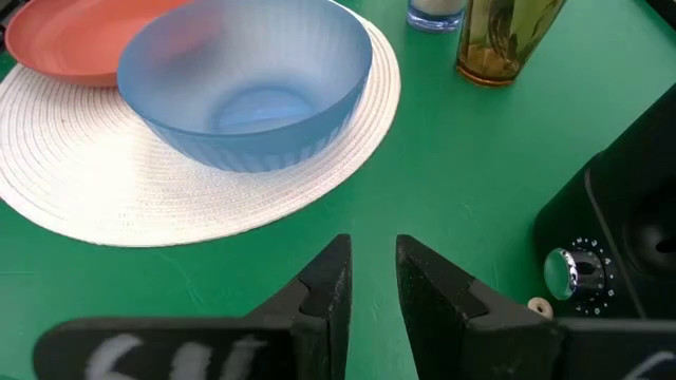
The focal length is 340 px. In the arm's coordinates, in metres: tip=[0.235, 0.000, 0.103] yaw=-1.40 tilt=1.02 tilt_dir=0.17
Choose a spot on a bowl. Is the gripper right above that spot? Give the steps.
Bowl: at (243, 75)
Where the gripper would land: (358, 339)
Gap right in the image ≈ -0.099 m
Gap up in the image ≈ 0.224 m
Image right, in the arm's axes = (cos(yaw), sin(yaw)) = (cos(-1.40), sin(-1.40)) = (0.170, -0.985)
Image up, in the arm's axes = (-sin(yaw), cos(yaw)) = (0.985, 0.170)
Move = gap right × image right + gap up × image up = -0.099 × (0.170, -0.985) + 0.224 × (0.985, 0.170) = (0.204, 0.136) m
Target = tip + move = (0.235, 0.000) + (0.204, 0.136) = (0.439, 0.136) m
Distance to move = √(0.204² + 0.136²) = 0.245 m
Lined up (within 0.02 m)? 0.245 ≥ 0.02, so no
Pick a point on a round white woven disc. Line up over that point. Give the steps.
Round white woven disc: at (97, 181)
Where the gripper would land: (358, 339)
Gap right in the image ≈ -0.194 m
Gap up in the image ≈ 0.111 m
Image right, in the arm's axes = (cos(yaw), sin(yaw)) = (cos(-1.40), sin(-1.40)) = (0.170, -0.985)
Image up, in the arm's axes = (-sin(yaw), cos(yaw)) = (0.985, 0.170)
Move = gap right × image right + gap up × image up = -0.194 × (0.170, -0.985) + 0.111 × (0.985, 0.170) = (0.076, 0.210) m
Target = tip + move = (0.235, 0.000) + (0.076, 0.210) = (0.311, 0.210) m
Distance to move = √(0.076² + 0.210²) = 0.223 m
Lined up before the move (within 0.02 m)? 0.223 ≥ 0.02, so no
